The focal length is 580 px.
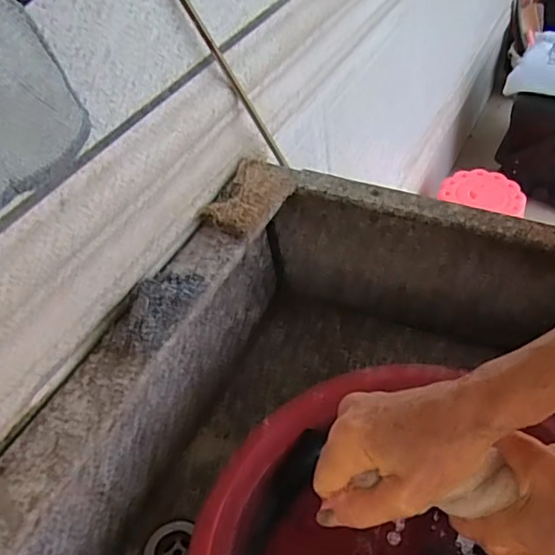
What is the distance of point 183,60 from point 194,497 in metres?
0.459

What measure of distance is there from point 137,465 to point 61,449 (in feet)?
0.543

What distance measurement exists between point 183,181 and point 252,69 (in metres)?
0.156

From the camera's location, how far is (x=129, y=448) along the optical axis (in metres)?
0.634

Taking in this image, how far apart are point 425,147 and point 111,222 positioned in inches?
44.19

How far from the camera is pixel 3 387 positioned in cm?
49.7

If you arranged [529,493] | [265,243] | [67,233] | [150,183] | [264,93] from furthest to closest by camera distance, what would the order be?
[265,243] → [264,93] → [150,183] → [67,233] → [529,493]

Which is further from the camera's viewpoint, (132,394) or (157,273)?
(157,273)

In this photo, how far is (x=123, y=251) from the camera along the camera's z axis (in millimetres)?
576

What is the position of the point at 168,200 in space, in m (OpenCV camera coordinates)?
(-0.098, -0.073, 0.609)

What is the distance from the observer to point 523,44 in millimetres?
2130

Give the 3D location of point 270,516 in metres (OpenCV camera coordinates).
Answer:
(-0.003, 0.226, 0.550)

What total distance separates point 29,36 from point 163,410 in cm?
41.8

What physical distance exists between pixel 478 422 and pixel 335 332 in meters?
0.536

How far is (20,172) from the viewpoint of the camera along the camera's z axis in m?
0.385

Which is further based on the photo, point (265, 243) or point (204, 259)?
point (265, 243)

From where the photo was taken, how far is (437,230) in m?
0.644

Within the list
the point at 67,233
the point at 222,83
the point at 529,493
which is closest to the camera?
the point at 529,493

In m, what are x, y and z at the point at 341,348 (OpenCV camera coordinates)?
(0.092, 0.098, 0.787)

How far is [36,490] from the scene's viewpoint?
0.481 metres

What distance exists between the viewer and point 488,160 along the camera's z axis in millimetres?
2179

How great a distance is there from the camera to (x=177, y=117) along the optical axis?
584 millimetres
